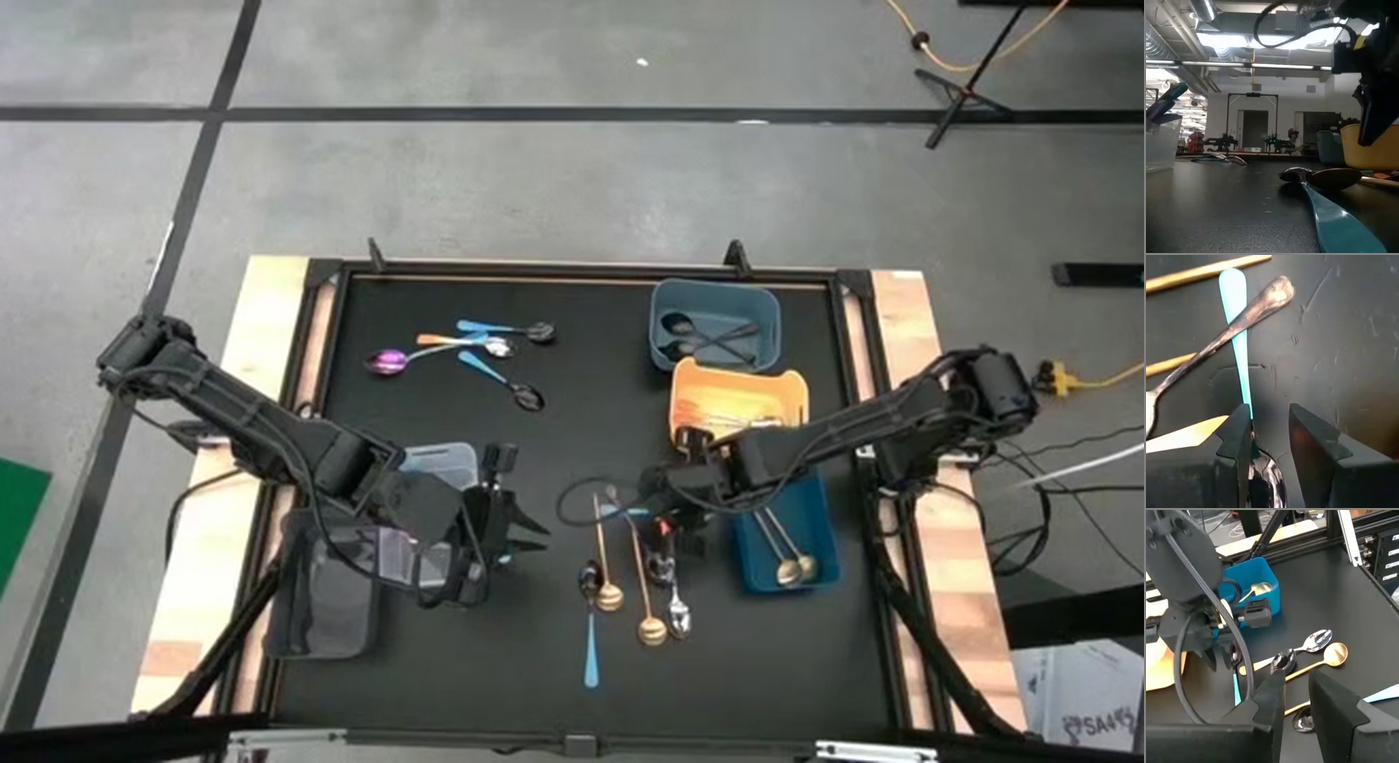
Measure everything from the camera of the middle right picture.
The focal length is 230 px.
How far do I need to slide sideways to line up with the teal handle at 1239,346 in centimeters? Format: JSON Use signs: + is left.
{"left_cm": 1.4}
From the gripper's perspective, how far above or below its aim is the teal handle at 1239,346 in centimeters? Format: JSON Use signs: + is up.
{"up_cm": 2.4}
Is the silver spoon at 1162,388 left or right of the robot hand? Format: JSON
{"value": "left"}
Looking down the gripper's axis, how far ahead of the tips is the silver spoon at 1162,388 in centimeters? Format: JSON
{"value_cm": 4.0}
How far does the hand have to reach forward to get level with the teal handle at 1239,346 in centimeters? Format: JSON
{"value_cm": 5.2}
